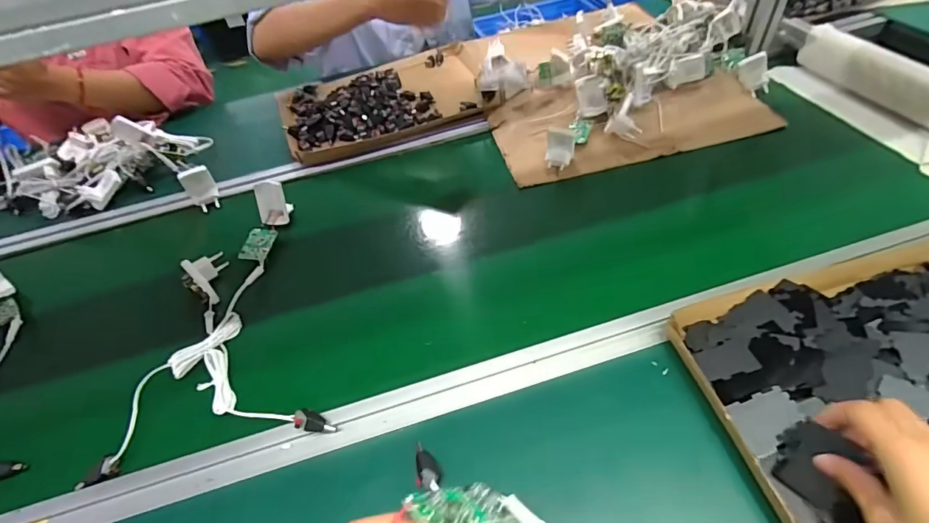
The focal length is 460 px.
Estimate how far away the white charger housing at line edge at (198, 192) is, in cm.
66.6
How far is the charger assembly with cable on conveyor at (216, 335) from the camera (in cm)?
52.9
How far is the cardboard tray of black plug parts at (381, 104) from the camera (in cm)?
82.6
